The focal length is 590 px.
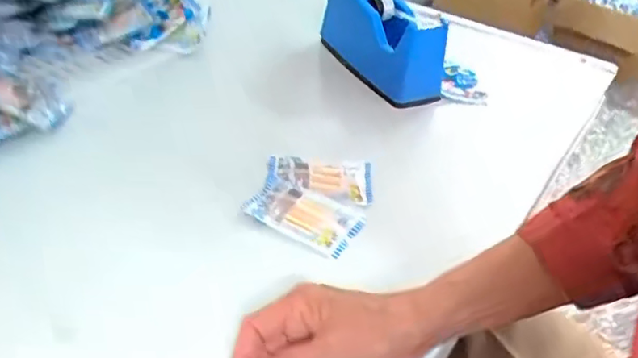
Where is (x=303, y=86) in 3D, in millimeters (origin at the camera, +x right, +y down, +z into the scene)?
(-28, -162, 1037)

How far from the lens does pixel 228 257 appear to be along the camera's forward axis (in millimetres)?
1032

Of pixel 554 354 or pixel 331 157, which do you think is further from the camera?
pixel 331 157

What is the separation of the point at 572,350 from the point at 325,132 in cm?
67.3

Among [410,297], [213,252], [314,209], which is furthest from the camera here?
[213,252]

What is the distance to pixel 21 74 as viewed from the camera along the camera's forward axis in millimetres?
658

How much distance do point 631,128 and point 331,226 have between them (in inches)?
78.63

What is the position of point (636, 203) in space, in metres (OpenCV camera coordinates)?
(0.200, 0.015, 0.373)

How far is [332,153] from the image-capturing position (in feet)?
3.919

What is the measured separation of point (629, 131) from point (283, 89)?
5.399ft

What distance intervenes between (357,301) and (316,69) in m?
0.681

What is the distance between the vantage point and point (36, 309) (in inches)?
23.69

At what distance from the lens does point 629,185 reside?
14.92 inches

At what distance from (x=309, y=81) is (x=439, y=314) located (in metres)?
0.710

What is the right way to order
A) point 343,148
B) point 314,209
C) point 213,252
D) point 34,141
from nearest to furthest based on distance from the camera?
point 314,209, point 34,141, point 213,252, point 343,148

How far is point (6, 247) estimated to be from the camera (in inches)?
22.88

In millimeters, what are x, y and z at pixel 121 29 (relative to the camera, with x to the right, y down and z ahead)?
(-251, -190, 753)

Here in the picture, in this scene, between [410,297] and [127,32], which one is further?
[127,32]

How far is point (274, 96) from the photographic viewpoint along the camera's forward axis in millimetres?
1024

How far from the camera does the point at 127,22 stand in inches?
29.42

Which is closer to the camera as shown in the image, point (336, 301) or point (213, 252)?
point (336, 301)

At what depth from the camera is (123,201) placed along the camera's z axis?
2.535 ft

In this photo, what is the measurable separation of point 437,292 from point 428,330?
0.025 metres
